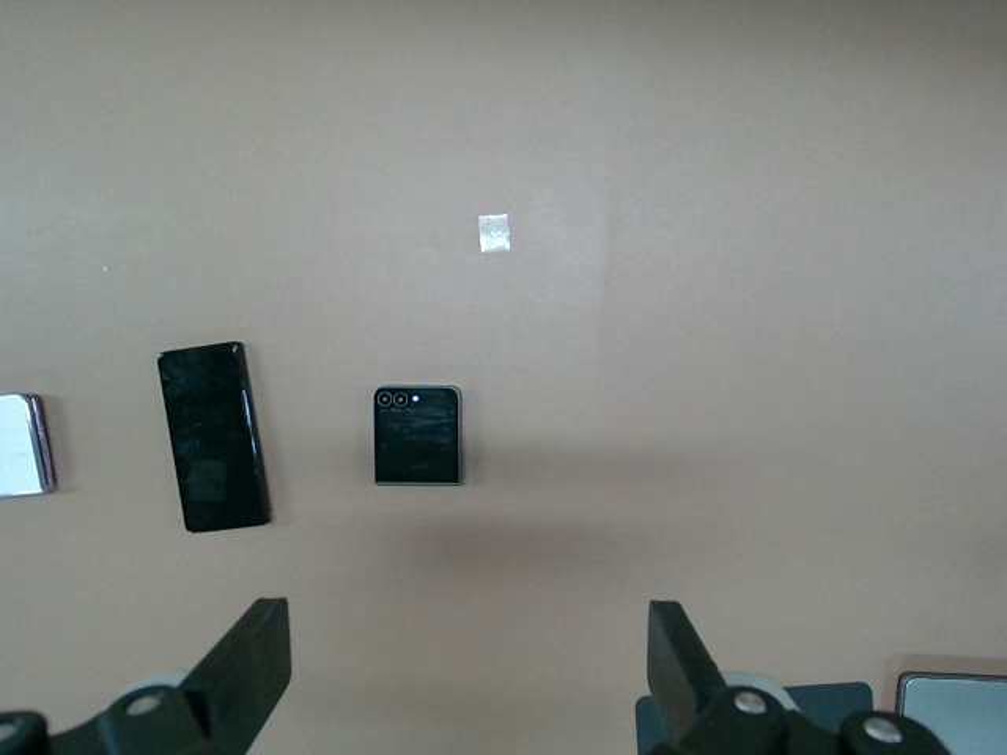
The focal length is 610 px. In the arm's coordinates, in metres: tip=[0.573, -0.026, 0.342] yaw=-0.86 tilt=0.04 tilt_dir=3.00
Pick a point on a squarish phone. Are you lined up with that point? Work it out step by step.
Squarish phone: at (417, 436)
Going straight down, the gripper lands at: (509, 410)
Error right in the image ~ -0.077 m
Error up in the image ~ -0.021 m
Image right, in the arm's axes = (cos(yaw), sin(yaw)) = (cos(-0.86), sin(-0.86)) = (0.652, -0.758)
Image up, in the arm's axes = (-sin(yaw), cos(yaw)) = (0.758, 0.652)
Move = error right * image right + error up * image up = -0.077 * (0.652, -0.758) + (-0.021) * (0.758, 0.652) = (-0.066, 0.045) m
Goal = tip + move = (0.573, -0.026) + (-0.066, 0.045) = (0.507, 0.019) m
Length of the move = sqrt((-0.066)**2 + 0.045**2) = 0.080 m
Lined up (within 0.02 m)? 0.080 >= 0.02, so no
